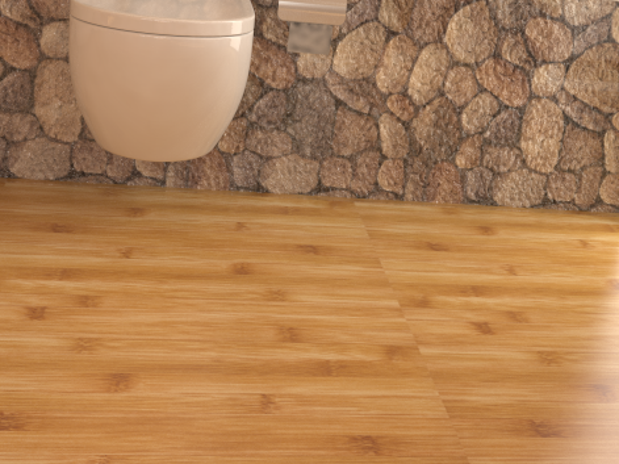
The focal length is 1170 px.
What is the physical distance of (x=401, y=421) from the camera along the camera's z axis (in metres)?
1.89

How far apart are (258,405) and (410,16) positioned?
1237mm

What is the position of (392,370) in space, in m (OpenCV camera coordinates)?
(0.15, 0.24, 2.06)

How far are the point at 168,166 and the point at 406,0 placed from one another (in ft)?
2.30

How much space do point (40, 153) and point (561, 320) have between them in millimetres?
1290

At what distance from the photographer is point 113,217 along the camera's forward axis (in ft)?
8.74

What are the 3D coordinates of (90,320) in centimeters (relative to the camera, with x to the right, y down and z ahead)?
(-39, 16, 215)

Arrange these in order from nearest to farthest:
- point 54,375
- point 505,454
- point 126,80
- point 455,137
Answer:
1. point 505,454
2. point 54,375
3. point 126,80
4. point 455,137

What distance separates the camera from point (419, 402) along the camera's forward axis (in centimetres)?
195

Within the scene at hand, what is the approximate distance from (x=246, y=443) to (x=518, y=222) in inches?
52.1

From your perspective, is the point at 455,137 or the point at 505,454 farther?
the point at 455,137

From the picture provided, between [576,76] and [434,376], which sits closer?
[434,376]

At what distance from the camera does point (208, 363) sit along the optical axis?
2.03m

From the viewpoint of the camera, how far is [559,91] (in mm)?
2895

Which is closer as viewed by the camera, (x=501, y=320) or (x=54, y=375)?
(x=54, y=375)

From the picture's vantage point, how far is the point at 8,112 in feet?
9.09

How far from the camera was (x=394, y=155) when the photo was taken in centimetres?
291

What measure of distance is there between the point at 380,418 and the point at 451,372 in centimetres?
23

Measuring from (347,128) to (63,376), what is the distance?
1.16 meters

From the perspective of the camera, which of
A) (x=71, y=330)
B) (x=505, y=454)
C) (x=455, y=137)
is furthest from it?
(x=455, y=137)

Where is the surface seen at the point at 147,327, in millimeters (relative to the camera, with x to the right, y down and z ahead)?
(-287, 170, 2138)

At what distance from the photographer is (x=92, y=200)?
276cm

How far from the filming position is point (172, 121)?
2.38 metres
